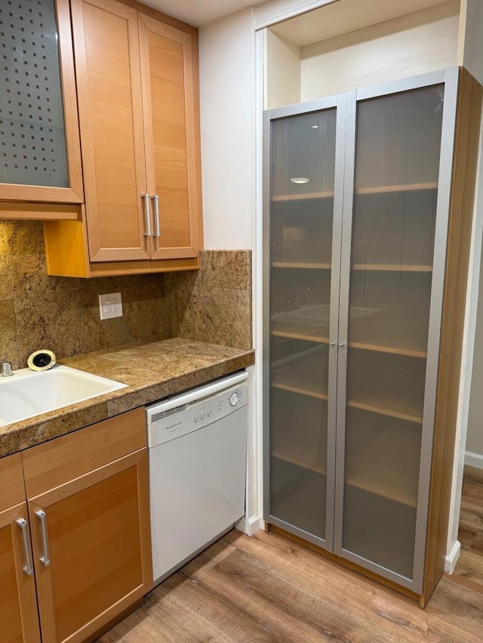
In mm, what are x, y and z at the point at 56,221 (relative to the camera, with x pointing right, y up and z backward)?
(-792, 431, -1921)

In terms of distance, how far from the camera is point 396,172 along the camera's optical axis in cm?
171

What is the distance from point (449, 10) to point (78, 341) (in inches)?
83.9

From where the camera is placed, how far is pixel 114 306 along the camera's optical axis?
2.32m

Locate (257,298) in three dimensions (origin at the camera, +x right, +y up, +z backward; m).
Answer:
(0.08, 0.11, -2.17)

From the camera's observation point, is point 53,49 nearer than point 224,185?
Yes

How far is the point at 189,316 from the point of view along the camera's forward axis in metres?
2.44

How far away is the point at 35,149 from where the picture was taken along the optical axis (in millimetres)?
1628

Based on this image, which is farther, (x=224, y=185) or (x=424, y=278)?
(x=224, y=185)

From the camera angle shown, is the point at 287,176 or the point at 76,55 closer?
the point at 76,55

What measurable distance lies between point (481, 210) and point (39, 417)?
185 centimetres

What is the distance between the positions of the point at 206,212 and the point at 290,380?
94cm

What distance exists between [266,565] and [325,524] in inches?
13.6

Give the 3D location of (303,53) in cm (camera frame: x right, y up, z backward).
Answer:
(31, 132, -219)

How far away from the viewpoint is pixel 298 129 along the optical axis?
1.94 meters

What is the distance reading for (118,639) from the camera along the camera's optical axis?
1.76 m

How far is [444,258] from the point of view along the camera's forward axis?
160cm

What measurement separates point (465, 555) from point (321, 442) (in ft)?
3.02

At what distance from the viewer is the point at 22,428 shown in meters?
1.34

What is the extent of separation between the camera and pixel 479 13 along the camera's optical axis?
1660 mm

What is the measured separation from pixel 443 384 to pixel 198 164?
1.51 metres
